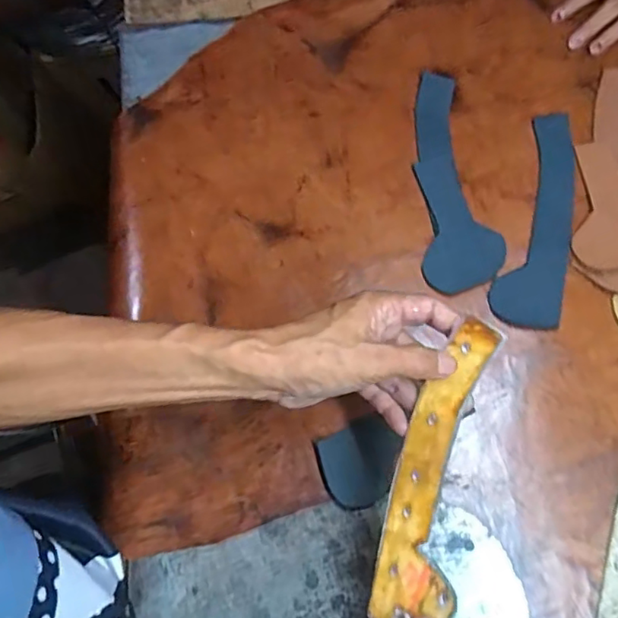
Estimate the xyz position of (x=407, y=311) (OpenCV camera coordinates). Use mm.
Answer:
(64, 1, 372)

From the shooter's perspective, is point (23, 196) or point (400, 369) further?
point (23, 196)

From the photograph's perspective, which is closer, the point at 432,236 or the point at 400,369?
the point at 400,369

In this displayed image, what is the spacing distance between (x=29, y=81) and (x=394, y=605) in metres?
1.427

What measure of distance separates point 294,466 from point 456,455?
0.417 ft

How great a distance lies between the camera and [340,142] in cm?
54.2

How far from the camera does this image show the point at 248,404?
472 mm

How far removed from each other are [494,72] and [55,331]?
45.7cm

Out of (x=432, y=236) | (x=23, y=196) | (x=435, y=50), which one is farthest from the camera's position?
(x=23, y=196)

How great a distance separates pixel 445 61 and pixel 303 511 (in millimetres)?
437

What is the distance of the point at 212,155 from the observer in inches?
21.43

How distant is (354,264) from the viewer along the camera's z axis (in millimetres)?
505

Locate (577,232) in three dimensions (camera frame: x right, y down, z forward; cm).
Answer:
(23.3, -6.7, 49.1)

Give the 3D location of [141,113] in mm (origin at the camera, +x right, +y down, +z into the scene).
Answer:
(-162, -190, 559)

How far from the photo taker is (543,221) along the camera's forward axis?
498 mm

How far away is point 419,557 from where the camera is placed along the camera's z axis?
0.369m

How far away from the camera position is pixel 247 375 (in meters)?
0.348

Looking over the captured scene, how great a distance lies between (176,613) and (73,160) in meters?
1.230

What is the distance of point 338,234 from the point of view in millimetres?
516

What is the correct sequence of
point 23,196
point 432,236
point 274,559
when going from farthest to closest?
point 23,196 → point 432,236 → point 274,559

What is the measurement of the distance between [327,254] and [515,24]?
30.8cm

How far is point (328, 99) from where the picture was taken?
55.9cm

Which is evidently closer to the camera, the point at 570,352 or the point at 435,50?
the point at 570,352
